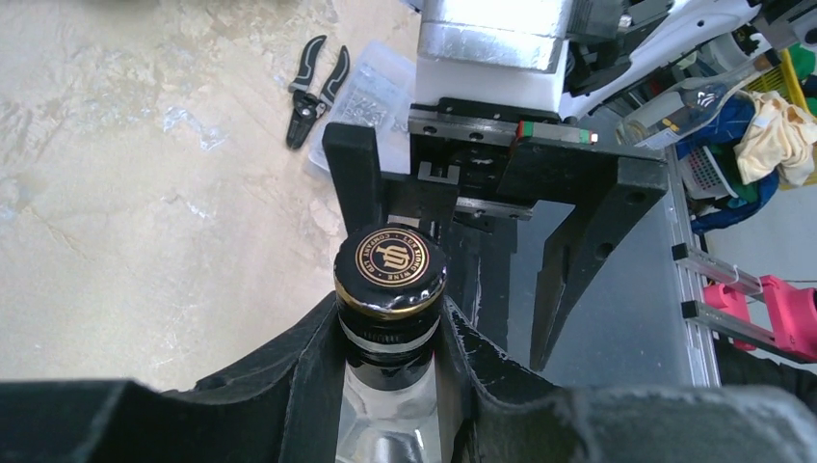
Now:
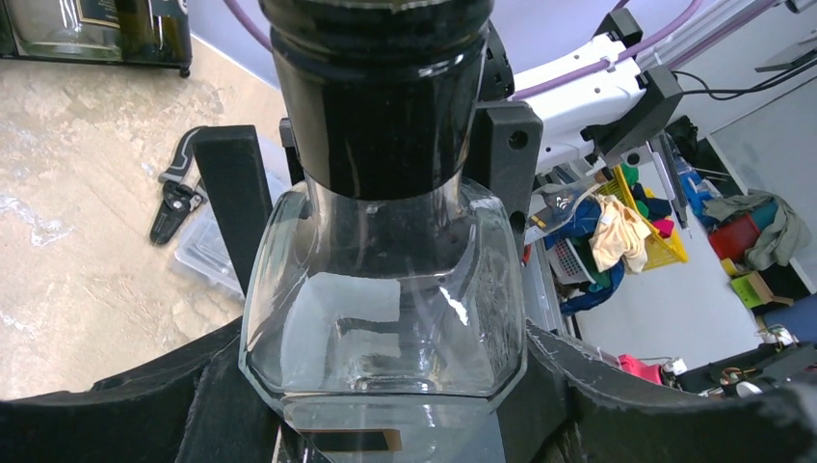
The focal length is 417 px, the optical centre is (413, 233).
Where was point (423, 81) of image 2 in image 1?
moved
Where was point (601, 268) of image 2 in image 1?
[747, 180]
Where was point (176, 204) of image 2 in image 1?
[305, 112]
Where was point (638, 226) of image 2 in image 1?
[806, 128]
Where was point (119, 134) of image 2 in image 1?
[253, 48]
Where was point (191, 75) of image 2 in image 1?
out of view
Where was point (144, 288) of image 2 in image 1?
[286, 188]
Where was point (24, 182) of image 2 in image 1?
[189, 96]
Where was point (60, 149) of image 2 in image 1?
[210, 65]
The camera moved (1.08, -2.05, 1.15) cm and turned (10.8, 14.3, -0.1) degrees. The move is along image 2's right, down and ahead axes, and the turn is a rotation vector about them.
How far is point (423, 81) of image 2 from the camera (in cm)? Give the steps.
Same point in image 1: it moved, so can't triangulate
Depth by eye ~ 6.1 cm
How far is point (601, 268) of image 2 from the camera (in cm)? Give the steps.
Same point in image 1: (747, 180)
Lens distortion: small
With the camera's turn undone = (747, 180) rotated by (-10.8, -14.3, 0.1) degrees = (601, 262)
Parallax in y = 262 - 268 = -6 px, too small to triangulate
Depth by eye ~ 125.4 cm
